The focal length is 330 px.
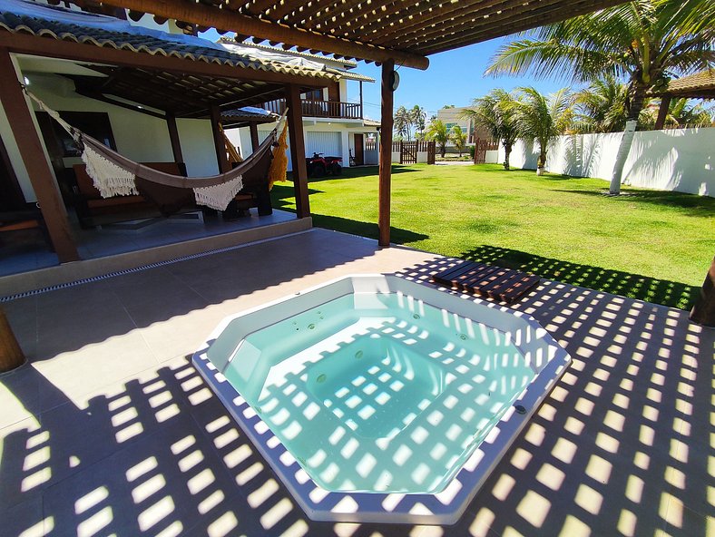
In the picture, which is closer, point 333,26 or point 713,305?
point 713,305

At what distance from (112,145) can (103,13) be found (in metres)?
2.58

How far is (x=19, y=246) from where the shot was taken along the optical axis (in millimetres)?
3949

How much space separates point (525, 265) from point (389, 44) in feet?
9.43

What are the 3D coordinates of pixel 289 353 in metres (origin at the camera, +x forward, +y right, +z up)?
(2.76, -0.57, -0.72)

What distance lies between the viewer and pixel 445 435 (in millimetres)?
1948

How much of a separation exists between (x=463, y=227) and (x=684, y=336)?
3.30 metres

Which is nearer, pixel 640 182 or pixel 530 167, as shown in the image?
pixel 640 182

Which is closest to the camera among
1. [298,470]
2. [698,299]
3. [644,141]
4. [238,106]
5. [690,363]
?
[298,470]

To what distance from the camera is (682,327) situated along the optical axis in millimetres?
2432

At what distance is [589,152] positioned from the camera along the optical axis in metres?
10.9

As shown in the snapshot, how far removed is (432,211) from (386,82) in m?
3.21

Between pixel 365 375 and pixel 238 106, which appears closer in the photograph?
pixel 365 375

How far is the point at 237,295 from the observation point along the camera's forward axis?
319cm

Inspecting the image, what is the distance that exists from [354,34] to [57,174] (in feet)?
20.5

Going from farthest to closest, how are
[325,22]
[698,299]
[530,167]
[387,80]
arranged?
[530,167] → [387,80] → [325,22] → [698,299]

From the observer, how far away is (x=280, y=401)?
225 centimetres

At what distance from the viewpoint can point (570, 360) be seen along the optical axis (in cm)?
206

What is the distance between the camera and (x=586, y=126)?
14.0 meters

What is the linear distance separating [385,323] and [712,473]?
2.21 m

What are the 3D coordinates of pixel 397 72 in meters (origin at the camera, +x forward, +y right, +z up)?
(3.72, 0.46, 2.24)

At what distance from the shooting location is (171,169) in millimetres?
6129

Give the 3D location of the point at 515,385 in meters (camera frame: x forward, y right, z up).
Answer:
(2.31, 1.12, -0.83)
